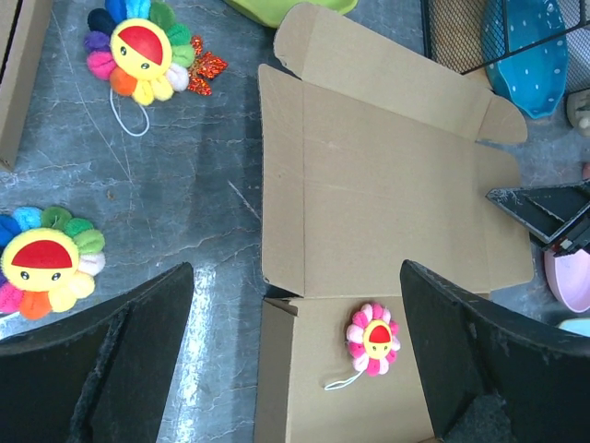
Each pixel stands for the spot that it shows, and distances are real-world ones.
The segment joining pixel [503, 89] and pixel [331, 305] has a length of 36.5 centimetres.
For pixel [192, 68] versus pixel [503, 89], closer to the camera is pixel [192, 68].
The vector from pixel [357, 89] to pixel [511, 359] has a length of 30.0 centimetres.
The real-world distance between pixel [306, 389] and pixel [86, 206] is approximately 24.9 centimetres.
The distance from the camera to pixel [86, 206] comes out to 25.0 centimetres.
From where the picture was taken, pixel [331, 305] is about 36.0 centimetres away.
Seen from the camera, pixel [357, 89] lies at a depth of 33.1 centimetres.
